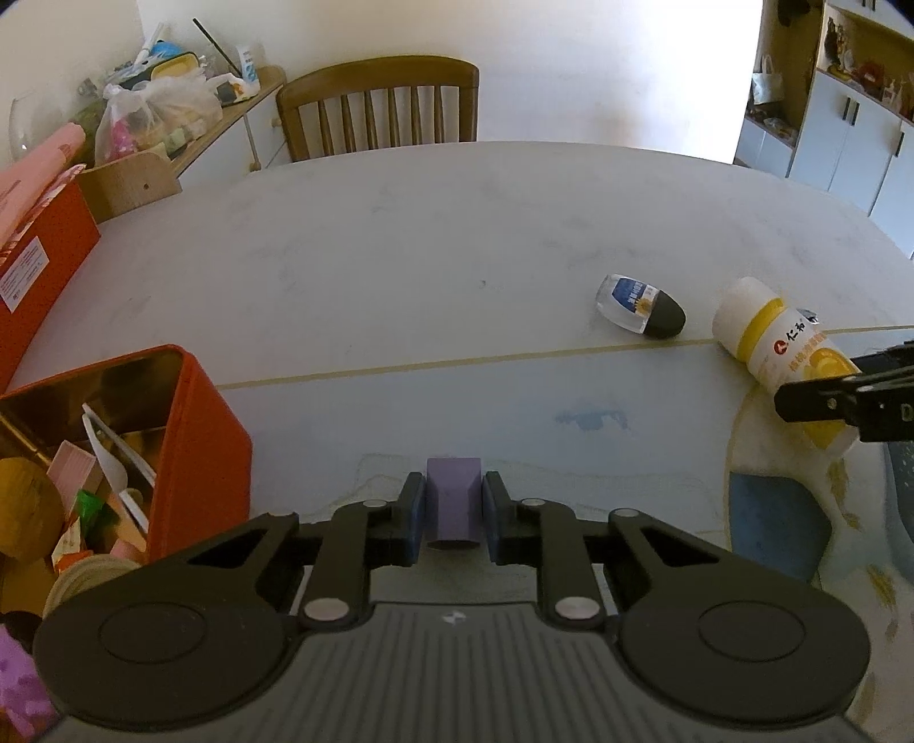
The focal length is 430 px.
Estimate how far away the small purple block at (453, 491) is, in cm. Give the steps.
Real span ≈ 2.9 cm
Edge pixels: (453, 458), (453, 546)
Apparent span = 546 − 458 = 88 px
Distance from the camera = focal length × real span / apparent span = 430 × 2.9 / 88 = 14.2 cm
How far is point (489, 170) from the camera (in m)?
0.359
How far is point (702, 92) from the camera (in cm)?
84.3
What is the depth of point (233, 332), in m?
0.240
